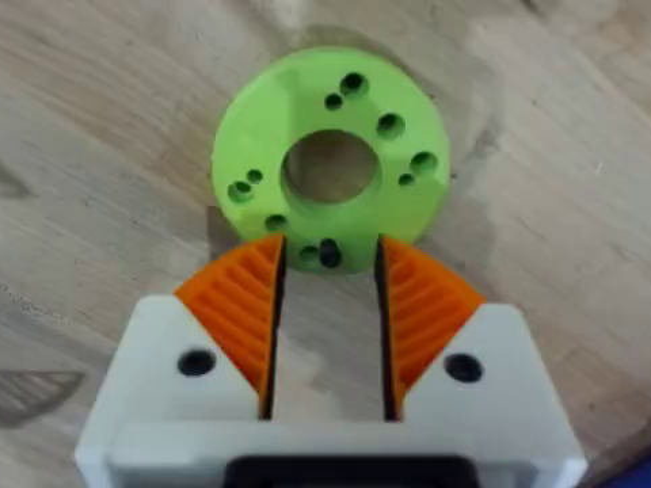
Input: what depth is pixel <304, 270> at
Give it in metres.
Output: Approx. 0.21 metres.
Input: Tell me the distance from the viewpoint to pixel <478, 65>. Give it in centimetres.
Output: Approx. 19 centimetres.
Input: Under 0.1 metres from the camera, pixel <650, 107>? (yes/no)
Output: No.
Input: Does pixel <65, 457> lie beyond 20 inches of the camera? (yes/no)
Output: No.
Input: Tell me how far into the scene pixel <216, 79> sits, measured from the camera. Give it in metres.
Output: Approx. 0.19 metres.
